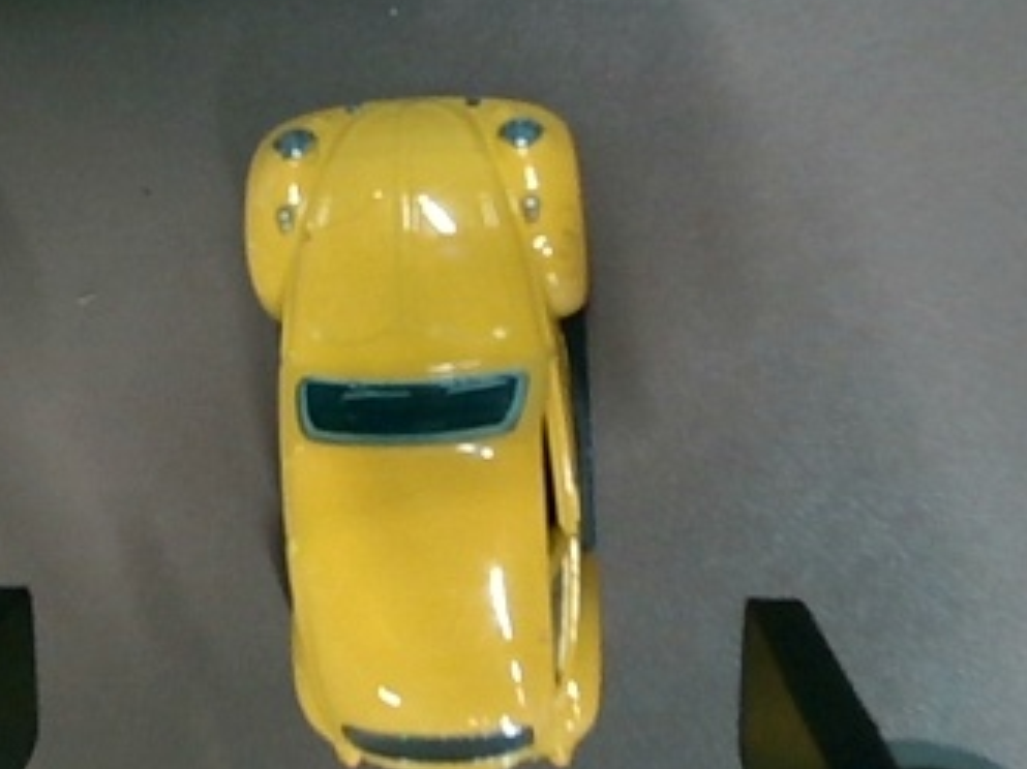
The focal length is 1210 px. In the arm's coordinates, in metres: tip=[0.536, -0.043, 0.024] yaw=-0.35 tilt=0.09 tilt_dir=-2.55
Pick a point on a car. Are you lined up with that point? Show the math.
Car: at (411, 227)
Going straight down, the gripper lands at: (390, 666)
Error right in the picture ≈ 0.004 m
Error up in the picture ≈ 0.060 m
Picture right, in the arm's axes = (cos(yaw), sin(yaw)) = (cos(-0.35), sin(-0.35)) = (0.939, -0.343)
Picture up, in the arm's axes = (-sin(yaw), cos(yaw)) = (0.343, 0.939)
Move = error right × picture right + error up × picture up = 0.004 × (0.939, -0.343) + 0.060 × (0.343, 0.939) = (0.024, 0.055) m
New position = tip + move = (0.536, -0.043) + (0.024, 0.055) = (0.560, 0.012) m
Length of the move = √(0.024² + 0.055²) = 0.060 m
Lined up (within 0.02 m)? 0.060 ≥ 0.02, so no
